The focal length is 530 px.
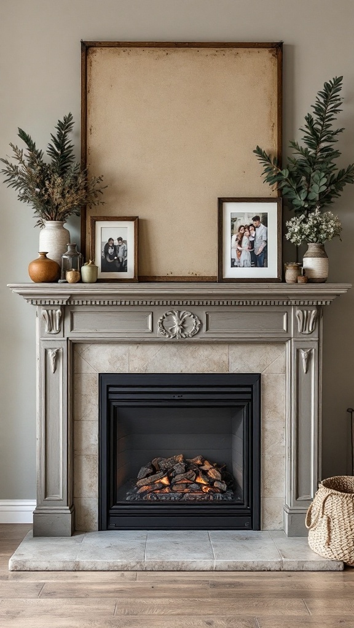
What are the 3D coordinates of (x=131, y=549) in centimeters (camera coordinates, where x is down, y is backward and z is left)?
(118, -266, 23)

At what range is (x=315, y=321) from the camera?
111 inches

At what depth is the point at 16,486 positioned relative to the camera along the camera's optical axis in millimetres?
3115

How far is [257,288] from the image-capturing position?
2.71 m

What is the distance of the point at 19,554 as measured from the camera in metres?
2.61

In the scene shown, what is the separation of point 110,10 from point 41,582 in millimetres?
2998

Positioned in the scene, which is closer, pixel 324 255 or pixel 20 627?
pixel 20 627

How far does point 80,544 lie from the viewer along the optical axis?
2.72 meters

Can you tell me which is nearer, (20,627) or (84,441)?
(20,627)

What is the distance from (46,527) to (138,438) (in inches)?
26.2

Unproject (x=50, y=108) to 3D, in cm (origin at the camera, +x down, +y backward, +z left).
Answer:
(-117, -300, 72)

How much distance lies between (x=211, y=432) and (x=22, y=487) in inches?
45.6

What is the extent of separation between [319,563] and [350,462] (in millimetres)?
699

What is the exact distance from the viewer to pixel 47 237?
285cm

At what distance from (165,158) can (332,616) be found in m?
2.37

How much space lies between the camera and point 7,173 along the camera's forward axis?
286 centimetres

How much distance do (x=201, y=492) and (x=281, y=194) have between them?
5.67 ft

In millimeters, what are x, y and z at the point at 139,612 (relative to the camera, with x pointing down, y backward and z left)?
(1241, -2199, 156)

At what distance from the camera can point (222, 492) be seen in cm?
296

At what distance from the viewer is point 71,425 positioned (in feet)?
9.39
